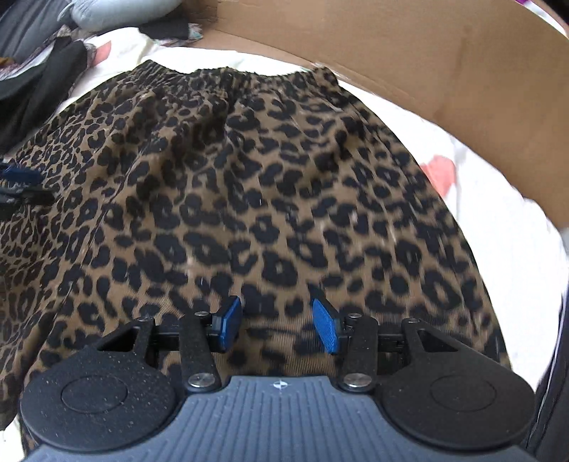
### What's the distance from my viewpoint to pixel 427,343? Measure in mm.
It's about 76 mm away.

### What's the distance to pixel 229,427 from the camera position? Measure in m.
Close to 0.042 m.

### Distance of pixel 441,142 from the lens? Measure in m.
The camera is 0.252 m from pixel 441,142.

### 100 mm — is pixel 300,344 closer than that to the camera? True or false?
False.

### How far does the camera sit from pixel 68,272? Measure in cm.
Depth: 16.3 cm.

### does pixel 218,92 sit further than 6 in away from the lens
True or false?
True.

